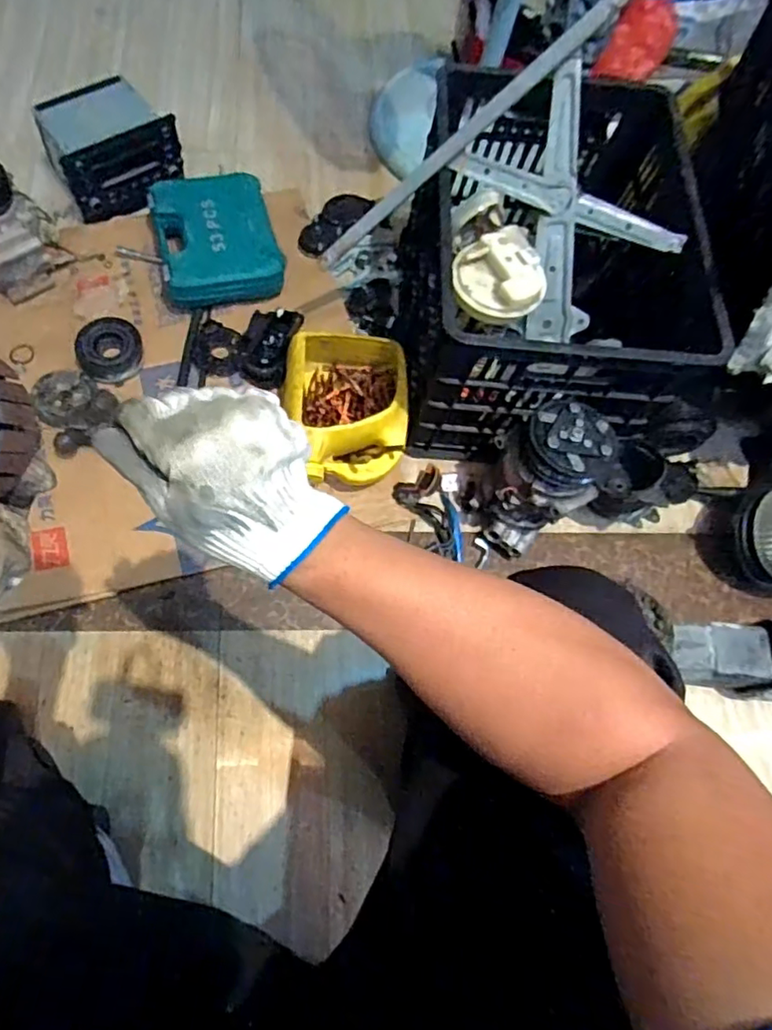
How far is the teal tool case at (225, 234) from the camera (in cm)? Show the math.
Opposite edges: (204, 176), (229, 306)
Real size ≈ 22.9 cm
Apparent size = √((229 − 204)² + (306 − 176)²) = 132 px
Focal length ≈ 590 px
Distance from the camera = focal length × real size / apparent size = 590 × 22.9 / 132 = 102.4 cm
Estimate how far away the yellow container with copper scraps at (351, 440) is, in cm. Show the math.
Opposite edges: (345, 334), (346, 489)
Real size ≈ 23.1 cm
Apparent size = √((346 − 345)² + (489 − 334)²) = 155 px
Distance from the camera = focal length × real size / apparent size = 590 × 23.1 / 155 = 87.9 cm
